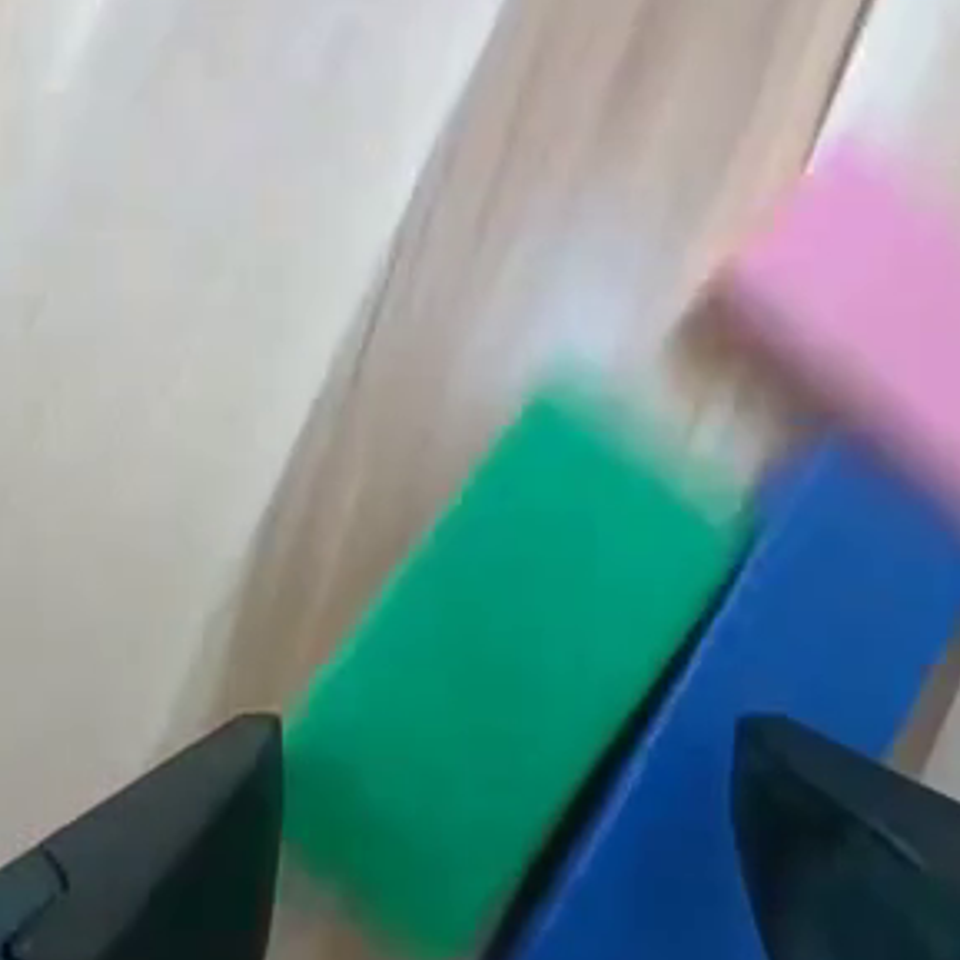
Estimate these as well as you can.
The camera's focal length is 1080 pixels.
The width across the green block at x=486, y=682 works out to 3 centimeters.
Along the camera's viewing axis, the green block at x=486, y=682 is 11 centimeters out.
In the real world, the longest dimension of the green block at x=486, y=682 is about 6 centimeters.
